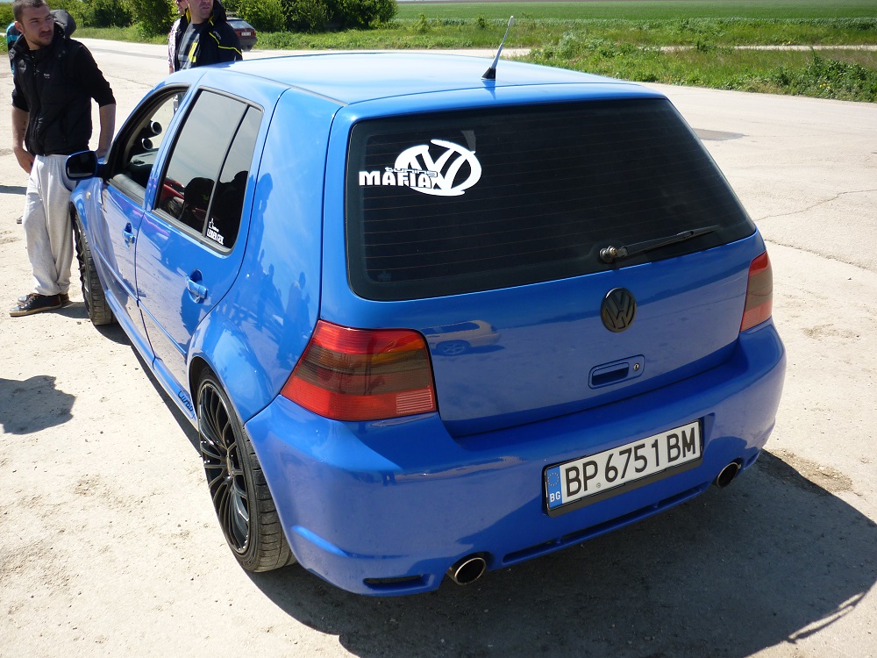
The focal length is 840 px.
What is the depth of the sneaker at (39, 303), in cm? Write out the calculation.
Edges: (10, 309), (61, 298)
Real size across the view ≈ 30.3 cm
Size in pixels = √((61 - 10)² + (309 - 298)²) = 52 px
Depth = focal length · real size / size in pixels = 840 · 30.3 / 52 = 489.5 cm
